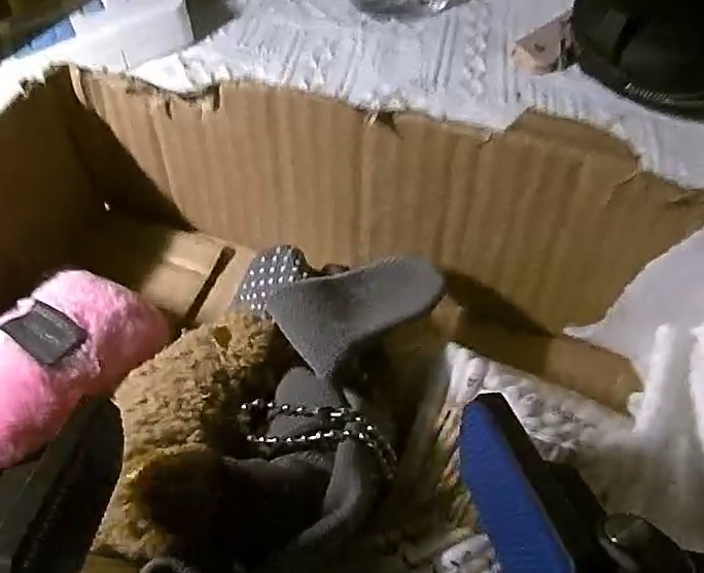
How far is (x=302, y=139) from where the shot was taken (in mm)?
173

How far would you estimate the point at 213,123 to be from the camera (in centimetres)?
18.0

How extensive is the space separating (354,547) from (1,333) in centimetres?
11.1

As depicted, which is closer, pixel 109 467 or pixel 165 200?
pixel 109 467

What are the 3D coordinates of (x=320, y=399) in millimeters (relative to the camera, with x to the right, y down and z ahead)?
(-7, 26, 145)

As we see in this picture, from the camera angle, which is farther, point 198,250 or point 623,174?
point 198,250

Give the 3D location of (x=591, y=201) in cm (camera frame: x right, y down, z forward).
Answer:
(6.1, -2.0, 15.2)

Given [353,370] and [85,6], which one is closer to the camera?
[353,370]

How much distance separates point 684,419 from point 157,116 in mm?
174

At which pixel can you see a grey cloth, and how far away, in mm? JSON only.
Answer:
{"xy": [352, 304], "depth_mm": 160}

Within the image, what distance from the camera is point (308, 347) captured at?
14.9 centimetres

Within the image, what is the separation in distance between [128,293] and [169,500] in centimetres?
8.0

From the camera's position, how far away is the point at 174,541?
0.114 m

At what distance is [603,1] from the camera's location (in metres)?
0.248

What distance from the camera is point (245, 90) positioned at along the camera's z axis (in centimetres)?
16.7

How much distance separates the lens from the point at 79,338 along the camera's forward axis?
16.1 cm

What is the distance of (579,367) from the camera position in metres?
0.187

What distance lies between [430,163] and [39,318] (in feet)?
0.381
